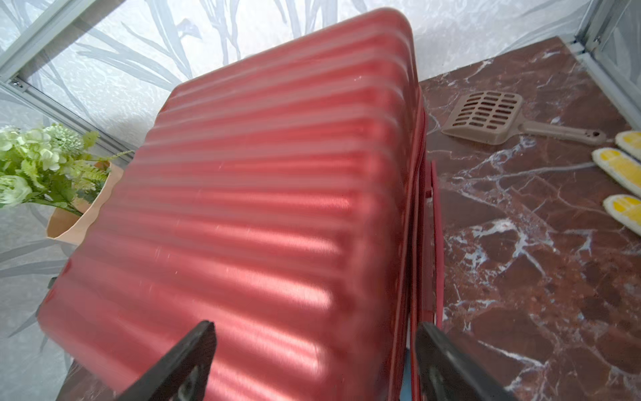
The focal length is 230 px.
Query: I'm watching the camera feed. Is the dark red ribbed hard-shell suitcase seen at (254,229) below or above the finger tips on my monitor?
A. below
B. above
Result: B. above
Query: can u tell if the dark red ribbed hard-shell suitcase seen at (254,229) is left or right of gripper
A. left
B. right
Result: A. left
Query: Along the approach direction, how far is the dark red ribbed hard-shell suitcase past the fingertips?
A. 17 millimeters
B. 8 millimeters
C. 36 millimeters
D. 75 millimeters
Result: D. 75 millimeters
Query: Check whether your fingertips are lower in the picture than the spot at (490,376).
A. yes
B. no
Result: B. no
